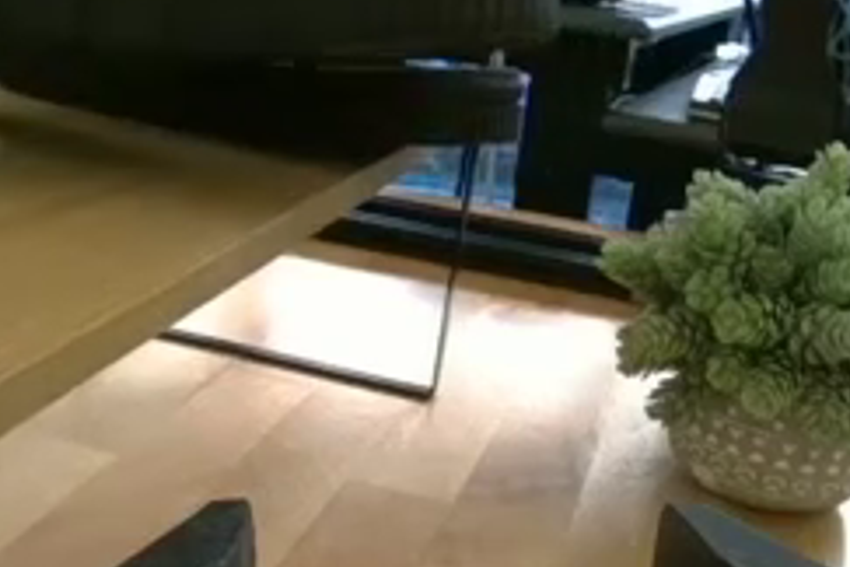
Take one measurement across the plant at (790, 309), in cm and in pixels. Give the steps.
Physical size ≈ 10.2 cm
Endpoints: (774, 422), (810, 169)
Size in pixels = sqrt((810 - 774)^2 + (422 - 169)^2) = 256 px
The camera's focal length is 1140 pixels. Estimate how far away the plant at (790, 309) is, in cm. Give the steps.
Depth = focal length * physical size / size in pixels = 1140 * 10.2 / 256 = 45.4 cm
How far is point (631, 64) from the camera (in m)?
1.104
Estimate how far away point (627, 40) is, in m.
1.086
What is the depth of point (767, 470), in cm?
47.8
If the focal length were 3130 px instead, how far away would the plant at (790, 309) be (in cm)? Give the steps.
Depth = focal length * physical size / size in pixels = 3130 * 10.2 / 256 = 124.7 cm
